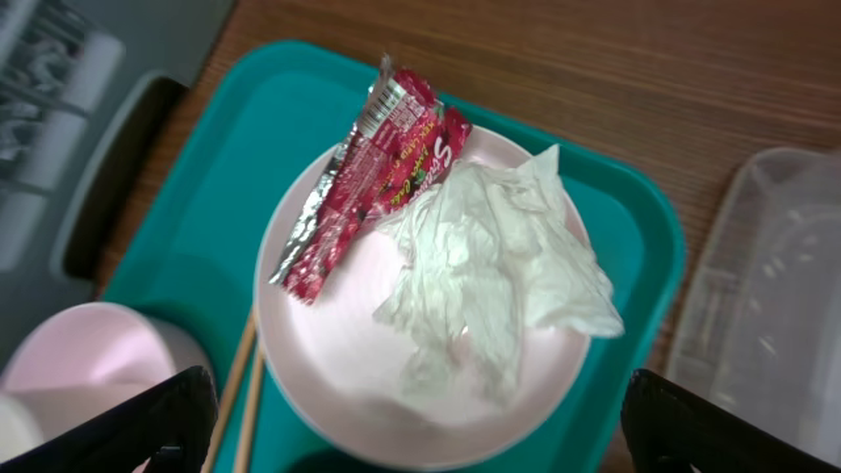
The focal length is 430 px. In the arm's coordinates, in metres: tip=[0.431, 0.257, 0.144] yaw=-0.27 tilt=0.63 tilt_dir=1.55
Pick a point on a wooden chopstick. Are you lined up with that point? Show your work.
Wooden chopstick: at (250, 333)
Spot straight below the gripper: (463, 346)
Gap right in the picture ≈ -0.132 m
Gap up in the picture ≈ 0.004 m
Picture right, in the arm's axes = (cos(yaw), sin(yaw)) = (cos(-0.27), sin(-0.27)) = (0.964, -0.267)
Picture up, in the arm's axes = (-sin(yaw), cos(yaw)) = (0.267, 0.964)
Move = gap right · picture right + gap up · picture up = -0.132 · (0.964, -0.267) + 0.004 · (0.267, 0.964) = (-0.126, 0.039) m
New position = tip + move = (0.431, 0.257) + (-0.126, 0.039) = (0.305, 0.296) m
Distance to move = √((-0.126)² + 0.039²) = 0.132 m
Lined up (within 0.02 m)? 0.132 ≥ 0.02, so no
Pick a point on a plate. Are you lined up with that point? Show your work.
Plate: at (337, 355)
Spot straight below the gripper: (463, 346)
Gap right in the picture ≈ -0.073 m
Gap up in the picture ≈ -0.008 m
Picture right, in the arm's axes = (cos(yaw), sin(yaw)) = (cos(-0.27), sin(-0.27)) = (0.964, -0.267)
Picture up, in the arm's axes = (-sin(yaw), cos(yaw)) = (0.267, 0.964)
Move = gap right · picture right + gap up · picture up = -0.073 · (0.964, -0.267) + (-0.008) · (0.267, 0.964) = (-0.073, 0.012) m
New position = tip + move = (0.431, 0.257) + (-0.073, 0.012) = (0.358, 0.269) m
Distance to move = √((-0.073)² + 0.012²) = 0.074 m
Lined up (within 0.02 m)? 0.074 ≥ 0.02, so no
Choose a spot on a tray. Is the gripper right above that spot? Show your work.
Tray: at (284, 105)
Spot straight below the gripper: (463, 346)
Gap right in the picture ≈ -0.121 m
Gap up in the picture ≈ 0.155 m
Picture right, in the arm's axes = (cos(yaw), sin(yaw)) = (cos(-0.27), sin(-0.27)) = (0.964, -0.267)
Picture up, in the arm's axes = (-sin(yaw), cos(yaw)) = (0.267, 0.964)
Move = gap right · picture right + gap up · picture up = -0.121 · (0.964, -0.267) + 0.155 · (0.267, 0.964) = (-0.075, 0.182) m
New position = tip + move = (0.431, 0.257) + (-0.075, 0.182) = (0.356, 0.439) m
Distance to move = √((-0.075)² + 0.182²) = 0.197 m
Lined up (within 0.02 m)? 0.197 ≥ 0.02, so no
